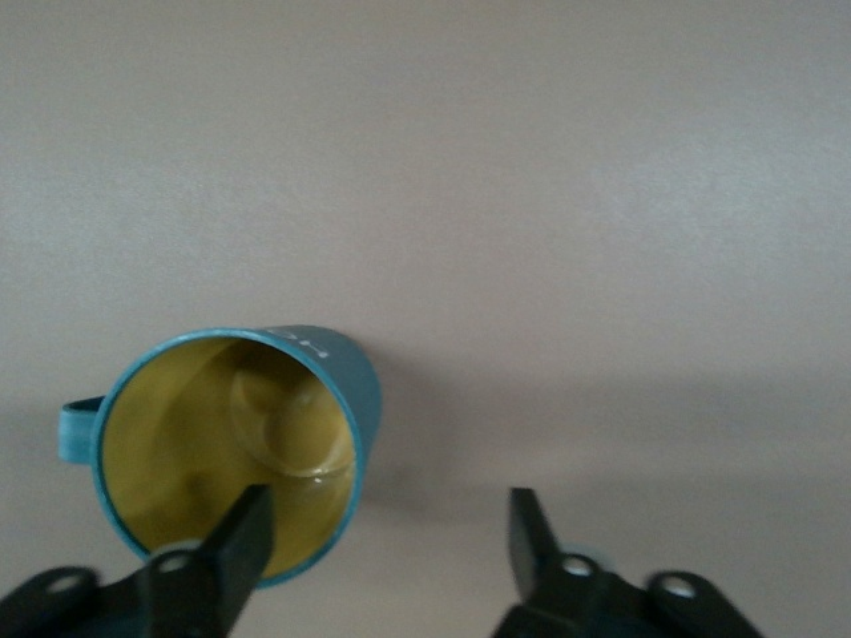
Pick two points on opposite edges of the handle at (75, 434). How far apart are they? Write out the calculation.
Physical size ~ 2.1 cm
Endpoints: (71, 461), (82, 401)
Size in the image = sqrt((82 - 71)**2 + (461 - 401)**2) = 61 px
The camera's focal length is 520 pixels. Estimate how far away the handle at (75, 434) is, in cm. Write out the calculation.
Distance = focal length * physical size / size in the image = 520 * 2.1 / 61 = 17.9 cm
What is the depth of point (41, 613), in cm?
9.5
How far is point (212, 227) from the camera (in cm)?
24.7
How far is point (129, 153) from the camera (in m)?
0.246
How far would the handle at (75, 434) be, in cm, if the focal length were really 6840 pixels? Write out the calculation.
Distance = focal length * physical size / size in the image = 6840 * 2.1 / 61 = 235.5 cm
